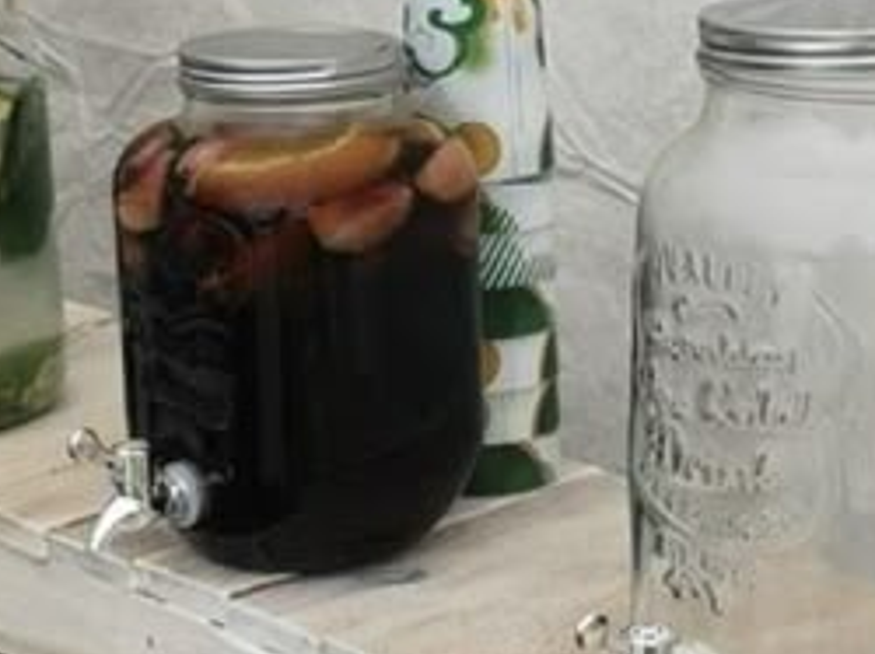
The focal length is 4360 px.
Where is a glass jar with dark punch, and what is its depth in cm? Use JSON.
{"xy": [299, 299], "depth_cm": 187.9}
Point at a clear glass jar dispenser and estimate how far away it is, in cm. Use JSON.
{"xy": [848, 403], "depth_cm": 175.9}
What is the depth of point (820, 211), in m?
1.747
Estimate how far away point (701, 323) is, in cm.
176.3
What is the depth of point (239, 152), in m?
1.901
